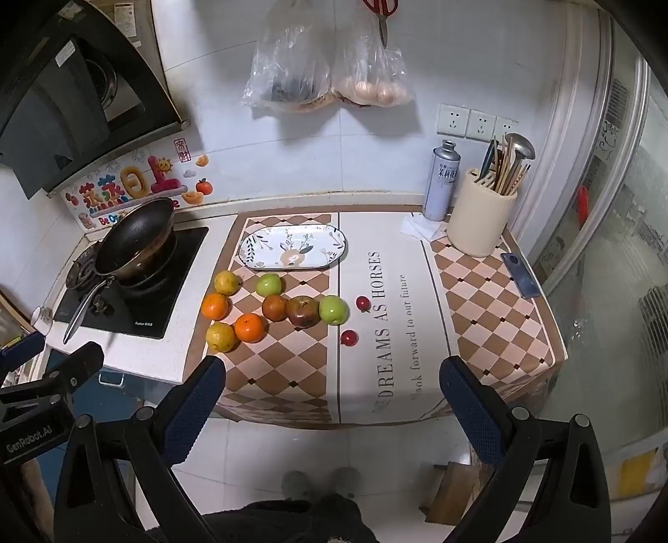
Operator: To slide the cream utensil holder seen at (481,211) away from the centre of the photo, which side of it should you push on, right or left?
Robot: left
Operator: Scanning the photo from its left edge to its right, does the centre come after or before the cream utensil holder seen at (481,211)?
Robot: before
